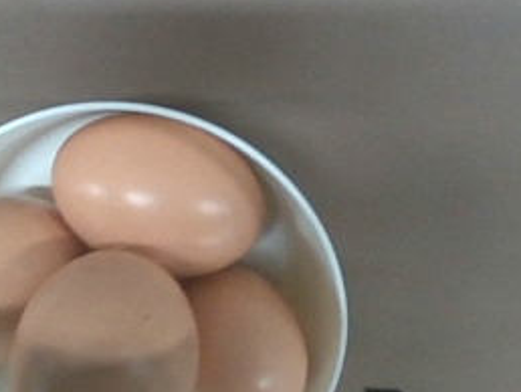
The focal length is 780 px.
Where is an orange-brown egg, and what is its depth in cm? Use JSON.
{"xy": [156, 188], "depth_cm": 19.8}
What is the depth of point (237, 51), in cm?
22.9
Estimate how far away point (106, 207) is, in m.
0.200
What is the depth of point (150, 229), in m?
0.200
